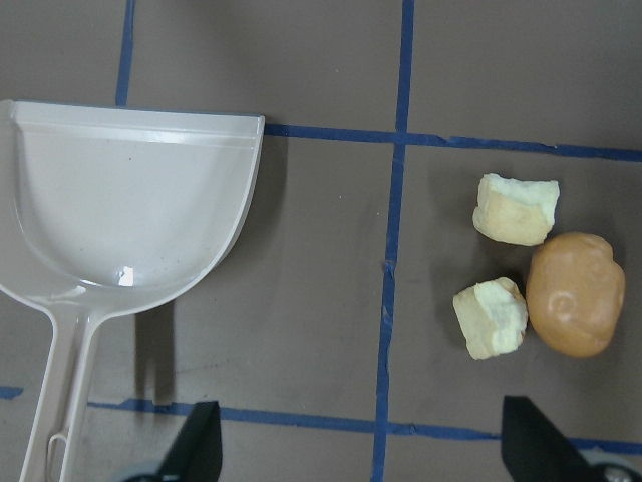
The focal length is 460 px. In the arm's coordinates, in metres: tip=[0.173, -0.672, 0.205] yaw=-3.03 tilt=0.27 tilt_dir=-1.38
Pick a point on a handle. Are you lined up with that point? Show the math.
Handle: pixel (61, 407)
Spot straight below the gripper: (346, 360)
Gap right in the picture ≈ -0.194 m
Gap up in the picture ≈ -0.026 m
Picture right, in the arm's axes = (cos(yaw), sin(yaw)) = (cos(-3.03), sin(-3.03)) = (-0.994, -0.111)
Picture up, in the arm's axes = (-sin(yaw), cos(yaw)) = (0.111, -0.994)
Move = gap right × picture right + gap up × picture up = -0.194 × (-0.994, -0.111) + (-0.026) × (0.111, -0.994) = (0.190, 0.047) m
New position = tip + move = (0.173, -0.672) + (0.190, 0.047) = (0.363, -0.625) m
Length of the move = √(0.190² + 0.047²) = 0.196 m
Lined up (within 0.02 m)? 0.196 ≥ 0.02, so no
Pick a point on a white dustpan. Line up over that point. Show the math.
White dustpan: pixel (123, 203)
Spot straight below the gripper: (346, 360)
Gap right in the picture ≈ -0.178 m
Gap up in the picture ≈ 0.126 m
Picture right, in the arm's axes = (cos(yaw), sin(yaw)) = (cos(-3.03), sin(-3.03)) = (-0.994, -0.111)
Picture up, in the arm's axes = (-sin(yaw), cos(yaw)) = (0.111, -0.994)
Move = gap right × picture right + gap up × picture up = -0.178 × (-0.994, -0.111) + 0.126 × (0.111, -0.994) = (0.191, -0.105) m
New position = tip + move = (0.173, -0.672) + (0.191, -0.105) = (0.364, -0.777) m
Length of the move = √(0.191² + (-0.105)²) = 0.218 m
Lined up already (within 0.02 m)? 0.218 ≥ 0.02, so no
